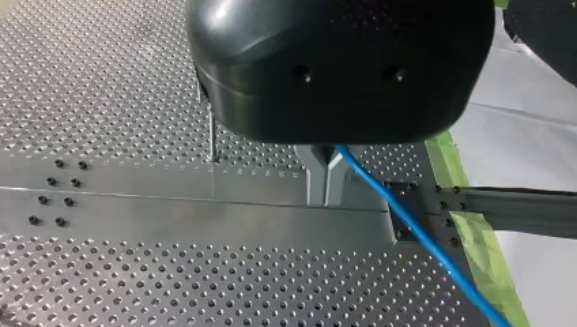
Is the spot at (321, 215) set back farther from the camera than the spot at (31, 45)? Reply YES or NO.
NO
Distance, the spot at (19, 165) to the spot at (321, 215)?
40.2cm
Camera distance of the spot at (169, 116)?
63.7cm
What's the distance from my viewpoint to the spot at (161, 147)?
59.4cm
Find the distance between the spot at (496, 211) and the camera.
60.7cm
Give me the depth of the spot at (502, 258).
54.8cm
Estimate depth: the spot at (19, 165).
54.2cm
